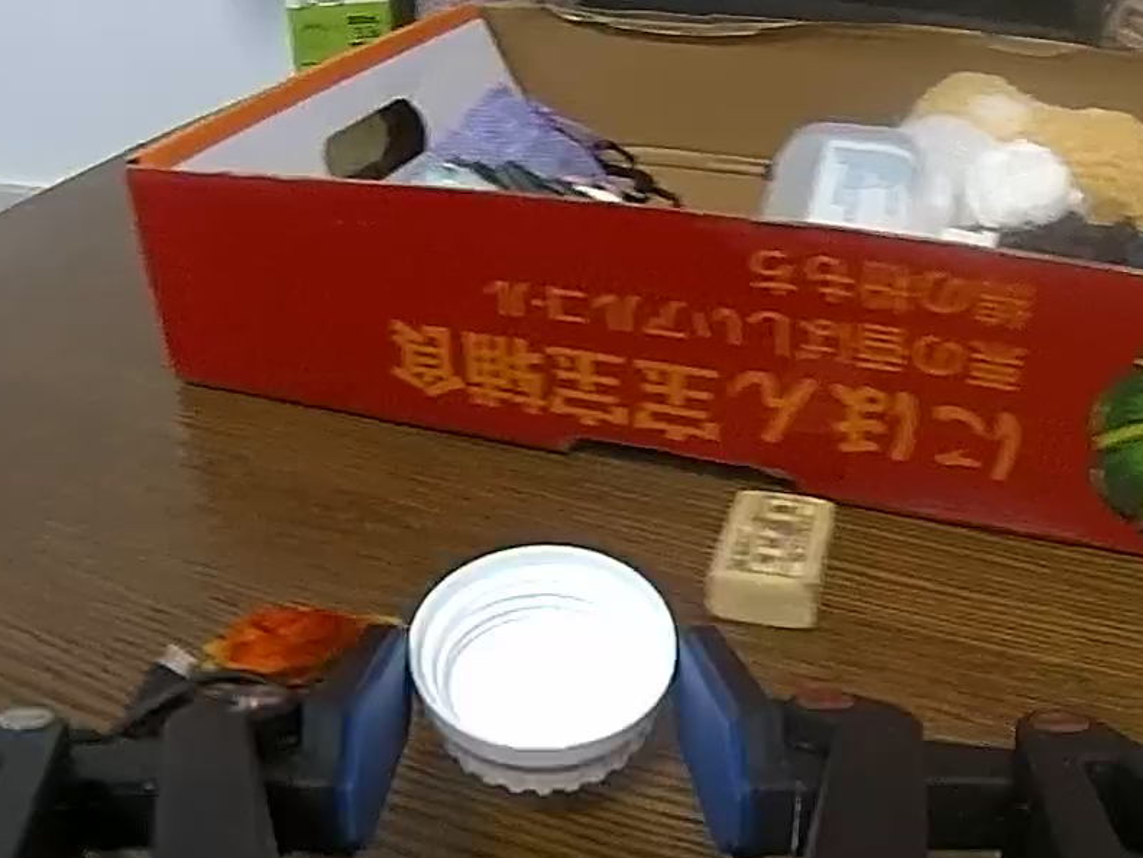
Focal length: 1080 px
Prompt: the small beige block how wide
Tell me briefly.
Response: It's about 2.4 cm across.

Prompt: Of the small beige block and the white bottle cap, which has the smaller depth? Tell me briefly.
Response: The white bottle cap is in front.

Prompt: I want to know how far the red cardboard box near (685, 366) is from the white bottle cap near (541, 663). Tell me briefly.
Response: Roughly 11.2 cm in a straight line.

Prompt: What's the distance to the red cardboard box from the camera position? Tell me briefly.
Response: About 24.5 cm.

